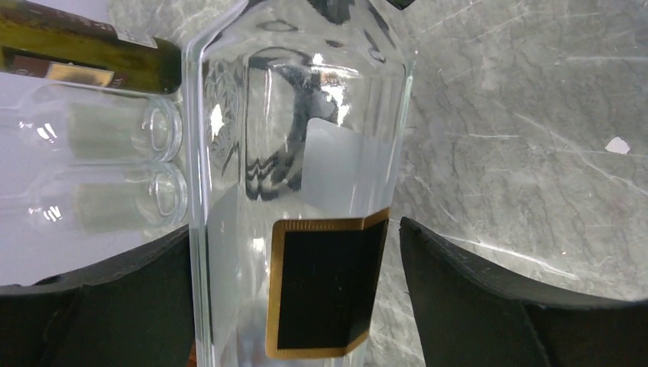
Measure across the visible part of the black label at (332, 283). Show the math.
Real span: about 3.4 cm
Edges: (270, 279), (376, 286)
Span in pixels = sqrt((376 - 270)^2 + (286 - 279)^2) = 106 px
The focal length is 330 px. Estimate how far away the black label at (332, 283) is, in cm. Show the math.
Depth = focal length * real span / span in pixels = 330 * 3.4 / 106 = 10.6 cm
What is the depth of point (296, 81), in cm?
8.2
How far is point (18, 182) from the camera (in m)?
0.354
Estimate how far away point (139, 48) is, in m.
0.400
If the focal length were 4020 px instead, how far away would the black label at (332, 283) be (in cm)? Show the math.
Depth = focal length * real span / span in pixels = 4020 * 3.4 / 106 = 128.9 cm
